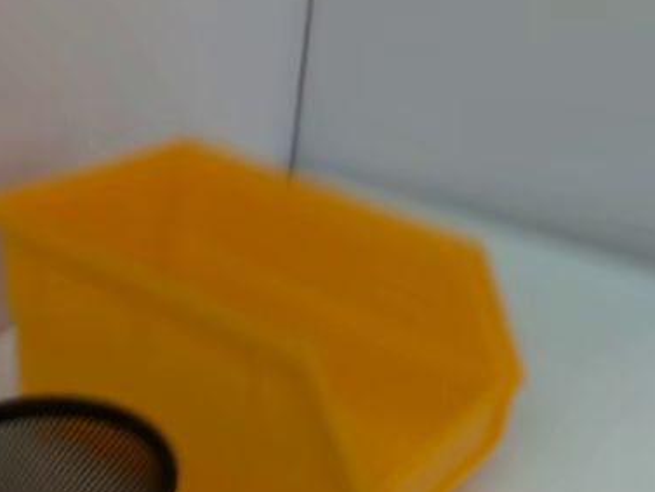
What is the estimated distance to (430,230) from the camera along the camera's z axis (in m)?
0.49

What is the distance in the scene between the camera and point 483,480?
50.0cm

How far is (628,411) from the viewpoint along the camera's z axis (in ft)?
1.85

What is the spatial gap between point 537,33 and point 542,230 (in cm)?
14.9

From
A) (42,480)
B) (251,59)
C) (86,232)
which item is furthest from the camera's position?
(251,59)

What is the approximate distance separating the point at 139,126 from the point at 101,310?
230mm

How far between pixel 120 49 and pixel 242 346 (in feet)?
0.90

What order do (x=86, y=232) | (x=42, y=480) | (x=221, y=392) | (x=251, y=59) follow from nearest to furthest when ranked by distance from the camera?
1. (x=42, y=480)
2. (x=221, y=392)
3. (x=86, y=232)
4. (x=251, y=59)

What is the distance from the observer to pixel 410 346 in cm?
51.3

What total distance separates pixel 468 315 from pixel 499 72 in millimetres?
364

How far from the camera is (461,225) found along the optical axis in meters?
0.80

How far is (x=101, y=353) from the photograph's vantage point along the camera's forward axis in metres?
0.47

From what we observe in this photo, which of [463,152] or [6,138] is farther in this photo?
[463,152]

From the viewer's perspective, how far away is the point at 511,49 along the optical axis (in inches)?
31.49

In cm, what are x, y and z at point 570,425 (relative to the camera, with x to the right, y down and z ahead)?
(12.6, 9.3, 54.9)

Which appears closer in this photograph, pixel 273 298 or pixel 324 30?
pixel 273 298

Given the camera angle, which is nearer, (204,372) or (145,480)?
(145,480)

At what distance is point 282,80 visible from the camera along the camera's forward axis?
82.7 cm

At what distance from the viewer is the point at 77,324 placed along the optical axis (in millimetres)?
469

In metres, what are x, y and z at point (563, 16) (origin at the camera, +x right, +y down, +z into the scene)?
(0.170, -0.165, 0.776)

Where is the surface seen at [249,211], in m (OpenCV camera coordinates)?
(-0.040, -0.018, 0.544)

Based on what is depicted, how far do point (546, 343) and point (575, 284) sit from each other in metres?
0.09

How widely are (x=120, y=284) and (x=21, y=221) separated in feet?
0.18
